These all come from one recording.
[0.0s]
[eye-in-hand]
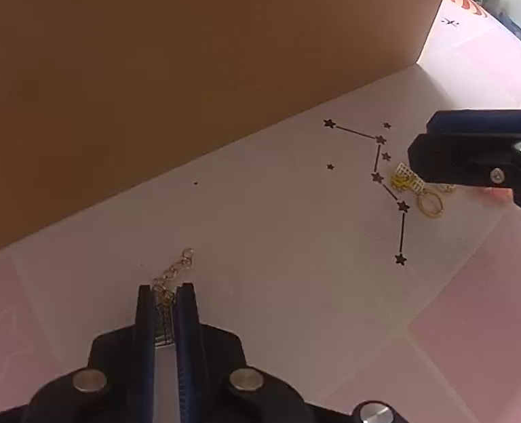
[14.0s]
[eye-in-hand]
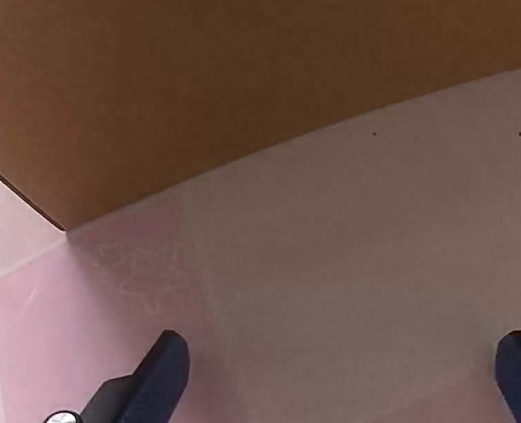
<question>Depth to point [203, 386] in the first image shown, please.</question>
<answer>About 8.0cm.</answer>
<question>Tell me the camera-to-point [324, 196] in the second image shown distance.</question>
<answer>13.9cm from the camera.</answer>
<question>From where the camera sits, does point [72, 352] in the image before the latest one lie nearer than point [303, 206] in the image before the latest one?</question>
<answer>Yes</answer>
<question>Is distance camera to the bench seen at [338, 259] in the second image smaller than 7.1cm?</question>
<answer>No</answer>
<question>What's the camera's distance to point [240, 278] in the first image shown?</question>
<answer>It's 13.6cm away.</answer>
